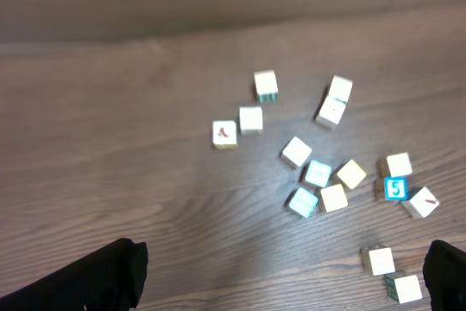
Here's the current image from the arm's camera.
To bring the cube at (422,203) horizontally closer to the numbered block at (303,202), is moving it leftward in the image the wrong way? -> No
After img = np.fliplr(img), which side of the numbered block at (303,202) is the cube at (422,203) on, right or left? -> Left
